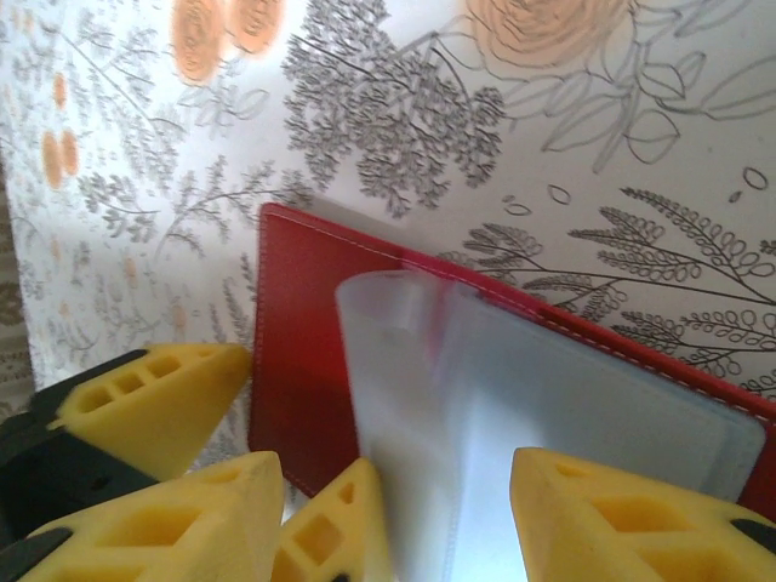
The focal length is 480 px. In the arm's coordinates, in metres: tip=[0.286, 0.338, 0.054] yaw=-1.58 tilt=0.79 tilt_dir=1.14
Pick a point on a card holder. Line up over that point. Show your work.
Card holder: at (462, 382)
Spot straight below the gripper: (483, 420)
Error right in the image: about -0.005 m
Error up in the image: about 0.009 m
Image right, in the arm's axes = (cos(yaw), sin(yaw)) = (cos(-1.58), sin(-1.58)) = (-0.009, -1.000)
Image up, in the arm's axes = (-sin(yaw), cos(yaw)) = (1.000, -0.009)
Move = error right * image right + error up * image up = -0.005 * (-0.009, -1.000) + 0.009 * (1.000, -0.009) = (0.009, 0.005) m
Goal = tip + move = (0.286, 0.338) + (0.009, 0.005) = (0.295, 0.343) m
Distance to move = sqrt(0.009^2 + 0.005^2) = 0.010 m
Lined up to begin with (within 0.02 m)? 0.010 < 0.02, so yes
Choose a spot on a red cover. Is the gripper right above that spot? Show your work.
Red cover: at (308, 254)
Spot straight below the gripper: (483, 420)
Error right in the image: about -0.066 m
Error up in the image: about 0.039 m
Image right, in the arm's axes = (cos(yaw), sin(yaw)) = (cos(-1.58), sin(-1.58)) = (-0.009, -1.000)
Image up, in the arm's axes = (-sin(yaw), cos(yaw)) = (1.000, -0.009)
Move = error right * image right + error up * image up = -0.066 * (-0.009, -1.000) + 0.039 * (1.000, -0.009) = (0.040, 0.066) m
Goal = tip + move = (0.286, 0.338) + (0.040, 0.066) = (0.326, 0.404) m
Distance to move = sqrt(0.040^2 + 0.066^2) = 0.077 m
Lined up (within 0.02 m)? 0.077 >= 0.02, so no
